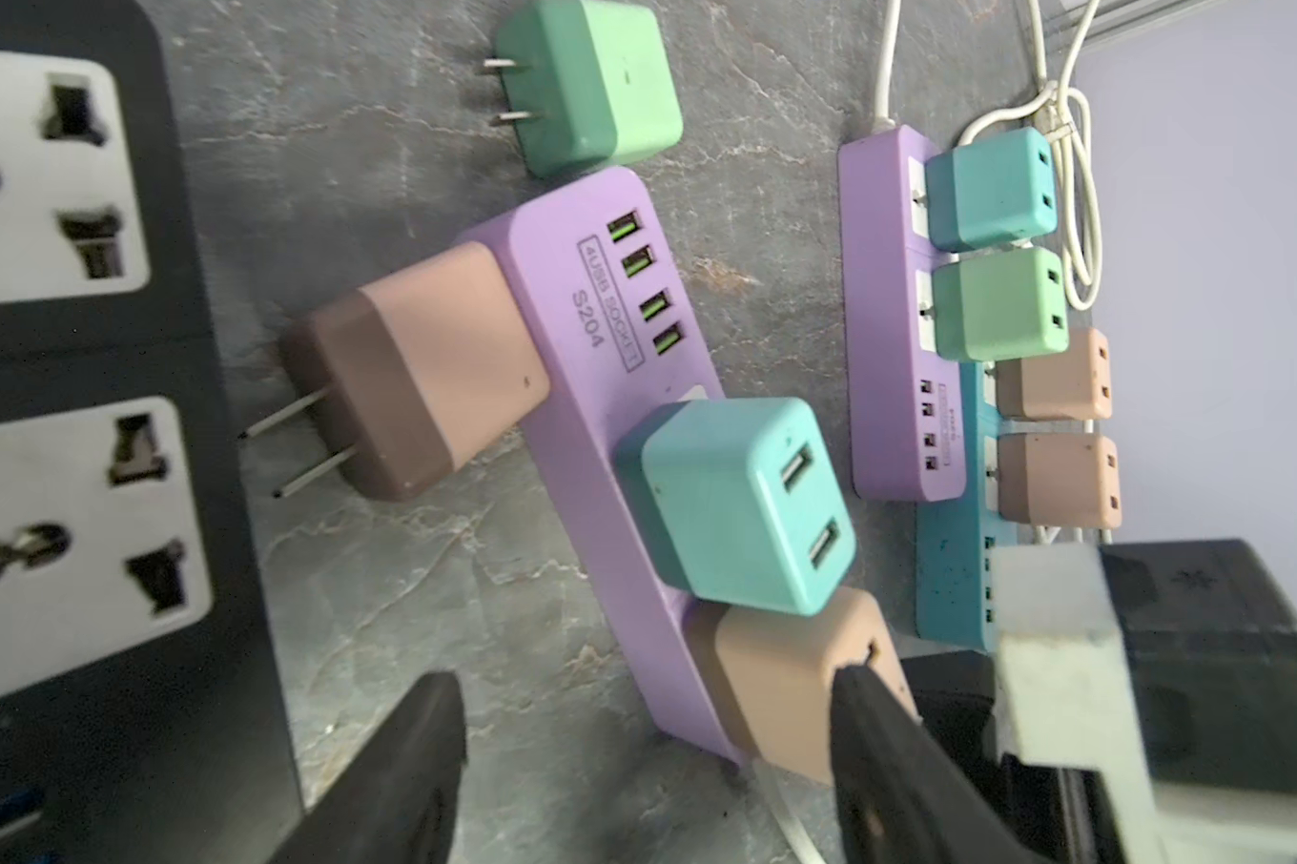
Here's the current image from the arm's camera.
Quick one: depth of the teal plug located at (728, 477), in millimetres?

approximately 134 mm

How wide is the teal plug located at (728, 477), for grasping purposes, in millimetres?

approximately 48 mm

